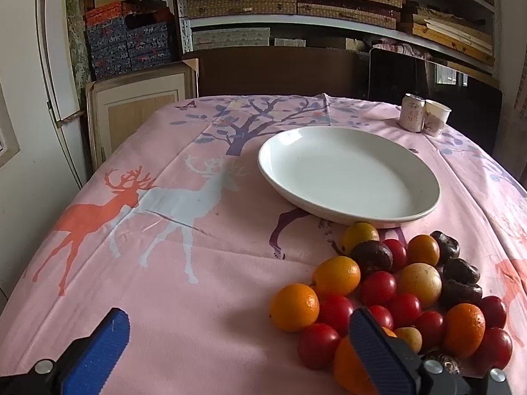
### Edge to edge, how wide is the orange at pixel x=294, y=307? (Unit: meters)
0.04 m

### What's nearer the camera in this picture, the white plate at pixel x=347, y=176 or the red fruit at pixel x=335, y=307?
The red fruit

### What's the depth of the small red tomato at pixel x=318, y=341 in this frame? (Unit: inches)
6 in

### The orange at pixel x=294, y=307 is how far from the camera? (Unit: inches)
7 in

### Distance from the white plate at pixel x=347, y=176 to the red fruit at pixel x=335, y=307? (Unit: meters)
0.23 m

